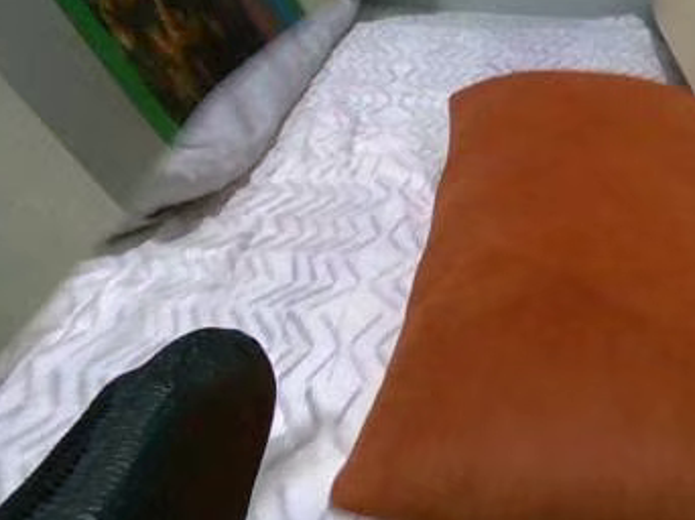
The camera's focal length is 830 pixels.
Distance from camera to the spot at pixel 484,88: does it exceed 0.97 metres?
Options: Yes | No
No

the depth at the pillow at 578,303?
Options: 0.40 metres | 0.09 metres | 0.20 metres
0.40 metres

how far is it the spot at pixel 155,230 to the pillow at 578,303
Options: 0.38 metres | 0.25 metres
0.38 metres

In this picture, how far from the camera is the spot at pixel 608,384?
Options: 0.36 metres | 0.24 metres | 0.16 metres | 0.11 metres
0.36 metres

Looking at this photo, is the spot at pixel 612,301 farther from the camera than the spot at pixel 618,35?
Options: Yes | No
No

